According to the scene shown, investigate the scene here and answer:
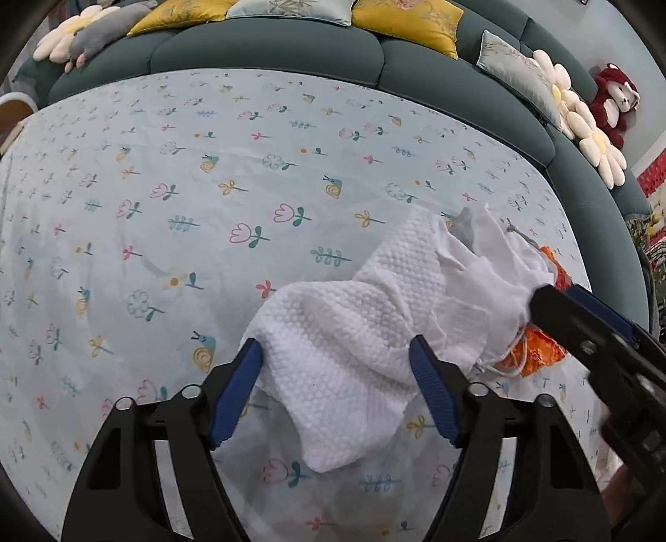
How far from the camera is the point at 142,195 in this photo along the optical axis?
0.468 feet

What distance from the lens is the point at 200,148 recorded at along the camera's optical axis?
17.1 cm

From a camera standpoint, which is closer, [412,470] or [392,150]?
[412,470]

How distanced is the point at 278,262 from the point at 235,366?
7.0 centimetres

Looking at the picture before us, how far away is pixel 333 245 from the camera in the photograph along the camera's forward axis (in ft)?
0.515

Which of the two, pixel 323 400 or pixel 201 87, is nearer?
pixel 323 400

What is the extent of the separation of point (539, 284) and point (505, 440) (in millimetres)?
113

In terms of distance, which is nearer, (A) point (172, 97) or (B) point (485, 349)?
(B) point (485, 349)

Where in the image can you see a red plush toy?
(615, 99)

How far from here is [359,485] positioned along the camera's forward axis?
0.100 m

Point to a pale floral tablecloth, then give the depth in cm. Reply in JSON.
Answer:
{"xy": [166, 175], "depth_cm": 15.3}

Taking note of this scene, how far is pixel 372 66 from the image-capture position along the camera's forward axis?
20.21 inches

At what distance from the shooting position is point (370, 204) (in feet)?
0.582

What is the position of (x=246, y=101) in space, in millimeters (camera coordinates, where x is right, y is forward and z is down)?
(-89, 208, -171)

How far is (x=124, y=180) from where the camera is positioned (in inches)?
5.67

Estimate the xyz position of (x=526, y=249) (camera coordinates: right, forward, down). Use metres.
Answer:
(0.128, 0.135, -0.014)

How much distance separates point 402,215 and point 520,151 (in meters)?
0.808

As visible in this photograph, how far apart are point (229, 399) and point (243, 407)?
0.011m

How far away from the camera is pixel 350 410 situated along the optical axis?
0.106m
